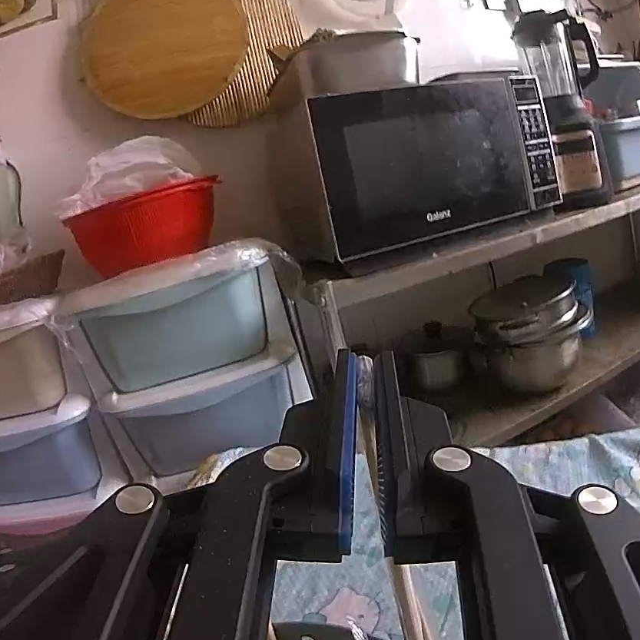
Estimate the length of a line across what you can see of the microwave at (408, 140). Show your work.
Actual size ≈ 25.6 cm
Endpoints: (400, 86), (425, 240)
Size in the image = √((425 - 400)² + (240 - 86)²) = 156 px
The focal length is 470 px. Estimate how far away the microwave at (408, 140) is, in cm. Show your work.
Distance from the camera = focal length · actual size / size in the image = 470 · 25.6 / 156 = 77.1 cm
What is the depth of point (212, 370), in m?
0.690
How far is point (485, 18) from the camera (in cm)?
121.5
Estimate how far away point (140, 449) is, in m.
0.675
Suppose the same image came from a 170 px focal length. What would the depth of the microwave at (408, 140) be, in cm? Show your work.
Distance from the camera = focal length · actual size / size in the image = 170 · 25.6 / 156 = 27.9 cm
